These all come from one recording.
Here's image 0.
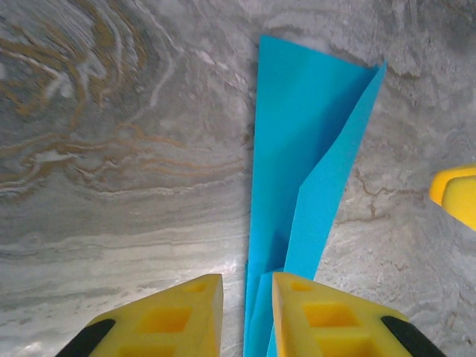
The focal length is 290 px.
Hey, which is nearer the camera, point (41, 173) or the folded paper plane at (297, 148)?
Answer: Point (41, 173)
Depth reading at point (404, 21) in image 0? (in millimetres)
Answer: 176 millimeters
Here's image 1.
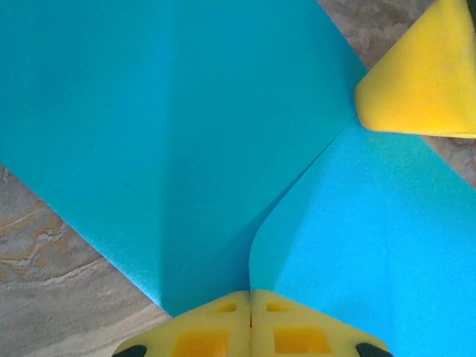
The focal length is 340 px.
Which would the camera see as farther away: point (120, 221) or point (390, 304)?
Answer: Point (390, 304)
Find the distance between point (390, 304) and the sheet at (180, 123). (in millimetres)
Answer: 88 millimeters
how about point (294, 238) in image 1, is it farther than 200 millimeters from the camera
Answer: No
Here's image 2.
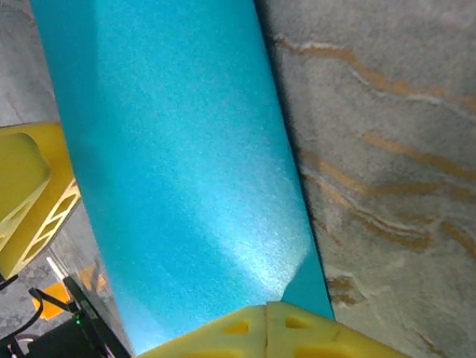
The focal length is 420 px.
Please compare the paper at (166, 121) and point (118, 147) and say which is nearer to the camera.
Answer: The paper at (166, 121)
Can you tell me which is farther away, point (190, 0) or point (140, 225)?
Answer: Point (140, 225)
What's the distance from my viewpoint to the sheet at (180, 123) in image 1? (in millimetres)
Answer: 91 millimeters
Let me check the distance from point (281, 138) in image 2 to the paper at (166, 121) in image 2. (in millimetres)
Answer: 34 millimeters
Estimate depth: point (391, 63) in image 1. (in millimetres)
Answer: 91 millimeters
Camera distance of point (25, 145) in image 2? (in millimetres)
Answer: 120 millimeters
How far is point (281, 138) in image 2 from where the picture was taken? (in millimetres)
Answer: 68 millimeters
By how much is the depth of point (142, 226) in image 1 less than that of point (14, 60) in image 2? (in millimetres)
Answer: 158 millimeters
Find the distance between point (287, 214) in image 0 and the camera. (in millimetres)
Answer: 140 millimeters
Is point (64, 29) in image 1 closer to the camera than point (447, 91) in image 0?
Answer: Yes
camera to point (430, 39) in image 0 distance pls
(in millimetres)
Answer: 191 millimeters
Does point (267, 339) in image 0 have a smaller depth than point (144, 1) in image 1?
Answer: No
